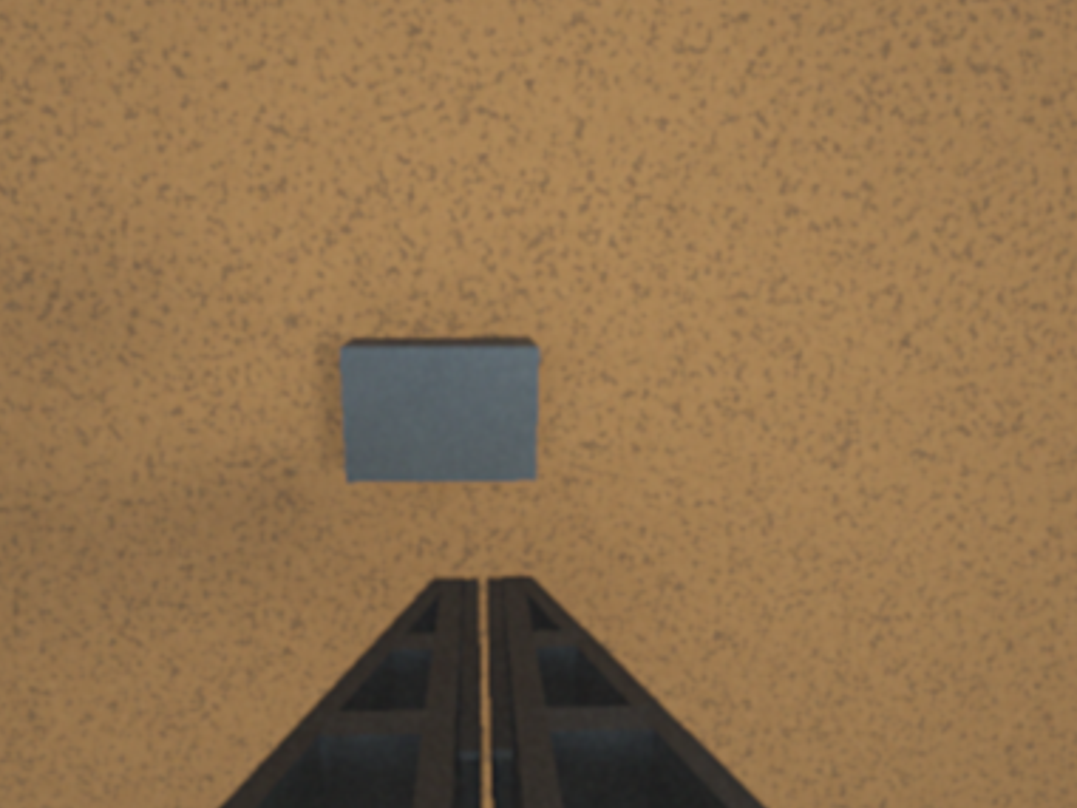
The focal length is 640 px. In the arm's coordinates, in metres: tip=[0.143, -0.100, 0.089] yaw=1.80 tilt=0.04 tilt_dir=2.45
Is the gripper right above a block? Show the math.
Block: pixel (440, 409)
Where the gripper would land: (470, 447)
Gap right in the image ≈ -0.008 m
Gap up in the image ≈ 0.011 m
Image right, in the arm's axes = (cos(yaw), sin(yaw)) = (cos(1.80), sin(1.80)) = (-0.227, 0.974)
Image up, in the arm's axes = (-sin(yaw), cos(yaw)) = (-0.974, -0.227)
Move = gap right × image right + gap up × image up = -0.008 × (-0.227, 0.974) + 0.011 × (-0.974, -0.227) = (-0.009, -0.010) m
Target = tip + move = (0.143, -0.100) + (-0.009, -0.010) = (0.134, -0.110) m
Length of the move = √((-0.009)² + (-0.010)²) = 0.013 m
Lined up (within 0.02 m)? 0.013 < 0.02, so yes
